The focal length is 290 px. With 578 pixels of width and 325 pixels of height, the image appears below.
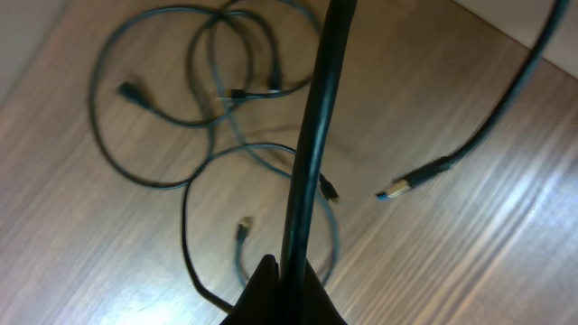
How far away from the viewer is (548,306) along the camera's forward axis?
349 millimetres

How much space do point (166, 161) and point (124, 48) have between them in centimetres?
16.3

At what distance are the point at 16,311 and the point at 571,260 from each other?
72.0cm

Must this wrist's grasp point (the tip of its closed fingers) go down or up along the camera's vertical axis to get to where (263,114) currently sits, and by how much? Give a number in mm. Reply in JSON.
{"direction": "up", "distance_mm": 96}

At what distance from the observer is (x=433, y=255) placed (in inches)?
14.13

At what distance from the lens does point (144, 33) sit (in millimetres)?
388

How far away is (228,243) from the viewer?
0.38 metres

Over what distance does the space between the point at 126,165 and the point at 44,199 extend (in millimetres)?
129

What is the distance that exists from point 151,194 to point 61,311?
0.21m

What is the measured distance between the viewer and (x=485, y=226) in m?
0.35

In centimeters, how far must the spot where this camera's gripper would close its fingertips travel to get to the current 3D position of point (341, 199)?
28.2

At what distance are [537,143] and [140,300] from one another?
0.54 m

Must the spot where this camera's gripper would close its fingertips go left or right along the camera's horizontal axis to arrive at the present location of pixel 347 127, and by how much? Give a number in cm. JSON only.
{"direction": "right", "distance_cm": 7.7}

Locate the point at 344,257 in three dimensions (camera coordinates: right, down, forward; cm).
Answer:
(7.3, 12.1, 36.7)

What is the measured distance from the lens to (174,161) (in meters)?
0.39

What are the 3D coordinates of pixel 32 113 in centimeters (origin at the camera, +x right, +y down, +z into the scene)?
(-35.0, -6.7, 40.1)

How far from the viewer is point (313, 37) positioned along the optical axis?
0.37 meters

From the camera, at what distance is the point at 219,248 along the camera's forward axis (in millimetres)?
380

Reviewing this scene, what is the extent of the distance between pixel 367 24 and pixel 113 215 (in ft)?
1.36

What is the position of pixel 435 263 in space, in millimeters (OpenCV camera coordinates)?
(185, 125, 359)

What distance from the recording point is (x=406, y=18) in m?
0.36

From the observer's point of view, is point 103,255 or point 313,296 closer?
point 313,296

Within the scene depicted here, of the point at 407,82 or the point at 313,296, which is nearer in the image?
the point at 313,296

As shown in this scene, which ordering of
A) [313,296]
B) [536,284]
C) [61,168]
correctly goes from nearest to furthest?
[313,296] < [536,284] < [61,168]

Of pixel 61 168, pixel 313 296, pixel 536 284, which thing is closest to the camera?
pixel 313 296

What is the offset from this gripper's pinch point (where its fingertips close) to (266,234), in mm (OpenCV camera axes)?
(-24, 58, 280)

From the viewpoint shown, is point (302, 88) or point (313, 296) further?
point (302, 88)
